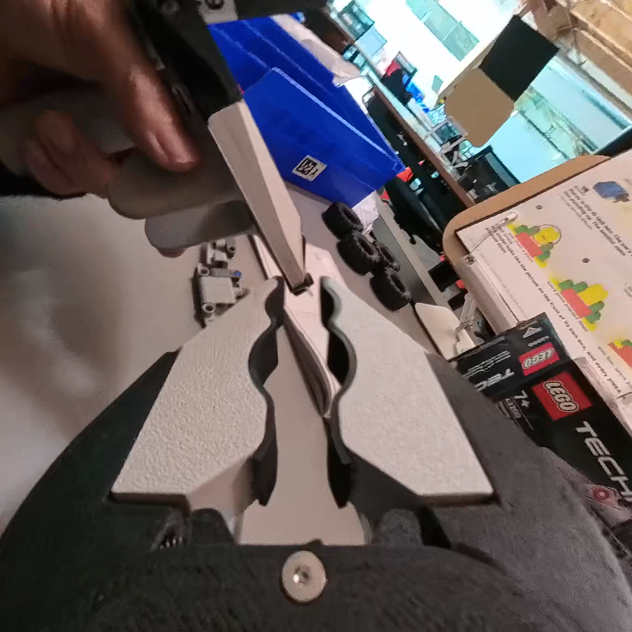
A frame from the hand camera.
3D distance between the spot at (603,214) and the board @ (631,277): 83 mm
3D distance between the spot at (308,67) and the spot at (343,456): 650 mm
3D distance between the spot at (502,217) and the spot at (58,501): 535 mm
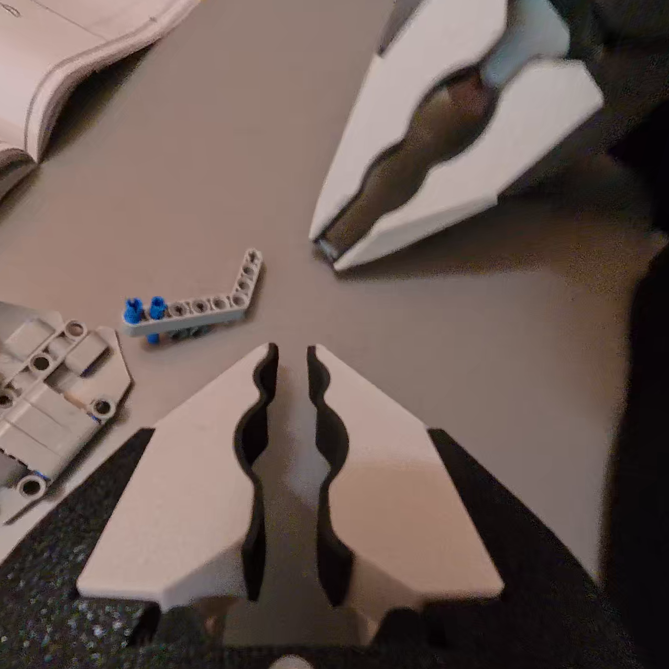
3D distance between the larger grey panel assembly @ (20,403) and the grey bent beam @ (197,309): 64 mm
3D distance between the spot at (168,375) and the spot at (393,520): 111 mm
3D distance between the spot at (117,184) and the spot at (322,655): 193 mm
